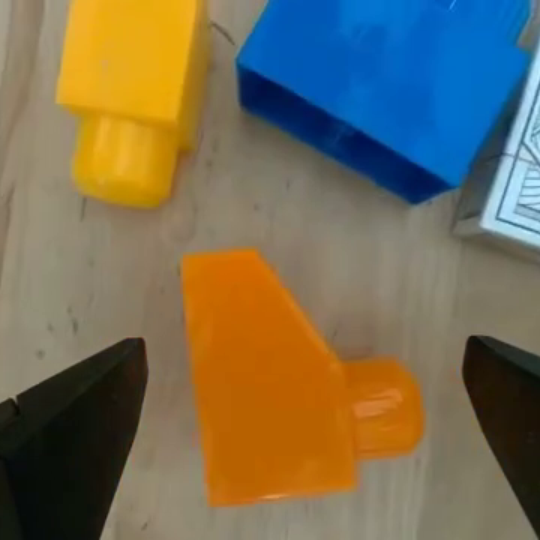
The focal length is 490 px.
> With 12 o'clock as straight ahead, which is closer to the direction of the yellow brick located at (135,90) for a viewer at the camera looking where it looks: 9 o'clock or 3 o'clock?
9 o'clock.
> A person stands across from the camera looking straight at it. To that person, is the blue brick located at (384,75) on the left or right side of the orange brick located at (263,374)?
Left.
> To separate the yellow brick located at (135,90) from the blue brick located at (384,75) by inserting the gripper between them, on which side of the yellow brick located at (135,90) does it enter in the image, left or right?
Right.
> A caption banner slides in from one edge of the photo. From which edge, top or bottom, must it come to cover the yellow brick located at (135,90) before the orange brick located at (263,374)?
Top.
